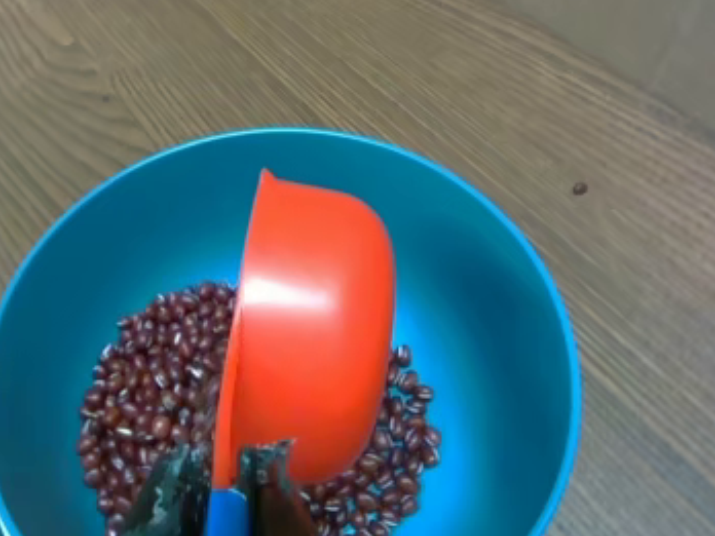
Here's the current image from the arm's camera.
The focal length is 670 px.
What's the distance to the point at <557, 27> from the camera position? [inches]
Roughly 17.3 inches.

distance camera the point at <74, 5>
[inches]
Estimated at 17.9 inches.

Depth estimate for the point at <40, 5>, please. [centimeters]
Roughly 45.4 centimeters.

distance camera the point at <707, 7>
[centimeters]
36.0 centimeters from the camera.

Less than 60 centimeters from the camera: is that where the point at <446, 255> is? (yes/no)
yes

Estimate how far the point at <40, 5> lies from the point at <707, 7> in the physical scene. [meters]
0.419 meters or so.

